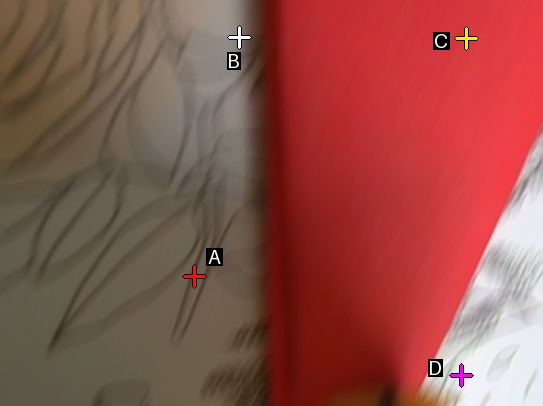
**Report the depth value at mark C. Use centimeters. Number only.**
7.5

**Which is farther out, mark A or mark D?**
mark D

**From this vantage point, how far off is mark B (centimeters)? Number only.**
6.3

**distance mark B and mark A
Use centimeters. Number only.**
2.5

